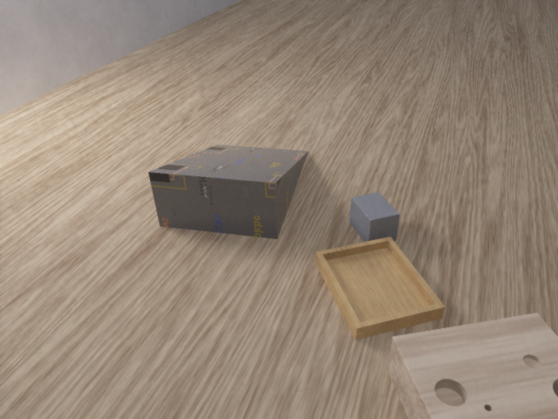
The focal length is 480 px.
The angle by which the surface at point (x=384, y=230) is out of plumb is 0 deg.
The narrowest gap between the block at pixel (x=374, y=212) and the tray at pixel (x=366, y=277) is 0.6 centimetres.
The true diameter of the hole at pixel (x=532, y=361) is 1.0 centimetres.
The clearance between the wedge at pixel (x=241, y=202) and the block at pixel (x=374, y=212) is 6.5 centimetres.
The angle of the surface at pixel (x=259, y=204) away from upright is 0 deg.
